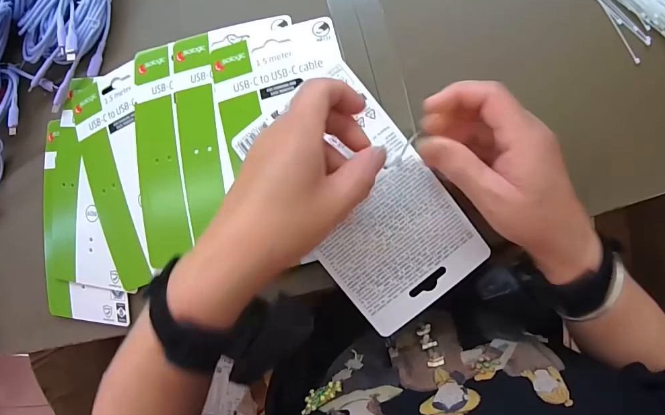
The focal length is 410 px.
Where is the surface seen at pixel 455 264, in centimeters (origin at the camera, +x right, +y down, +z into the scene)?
(8.7, 4.0, 28.2)

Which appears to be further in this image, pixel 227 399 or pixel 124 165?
pixel 227 399

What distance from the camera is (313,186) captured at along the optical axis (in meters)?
0.215

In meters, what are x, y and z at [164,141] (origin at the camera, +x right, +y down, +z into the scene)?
(-0.134, -0.052, 0.306)

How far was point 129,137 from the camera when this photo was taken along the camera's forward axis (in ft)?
1.015

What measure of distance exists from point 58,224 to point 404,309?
0.309 m

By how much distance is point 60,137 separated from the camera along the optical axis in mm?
314

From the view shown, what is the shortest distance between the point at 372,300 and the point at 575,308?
14.7cm

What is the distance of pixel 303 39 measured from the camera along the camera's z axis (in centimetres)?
30.1

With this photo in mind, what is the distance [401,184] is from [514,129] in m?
0.095

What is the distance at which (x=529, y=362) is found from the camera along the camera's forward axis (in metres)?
0.238

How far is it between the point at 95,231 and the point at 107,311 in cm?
6.9

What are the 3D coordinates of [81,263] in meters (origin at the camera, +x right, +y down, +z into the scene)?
(-0.224, 0.047, 0.316)

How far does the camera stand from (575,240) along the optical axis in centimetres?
21.8

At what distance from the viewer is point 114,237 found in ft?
1.016

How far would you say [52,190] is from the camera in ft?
1.037

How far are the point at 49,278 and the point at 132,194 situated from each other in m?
0.131

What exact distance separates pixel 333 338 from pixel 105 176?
0.808 feet

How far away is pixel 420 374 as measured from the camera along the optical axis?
0.260 metres
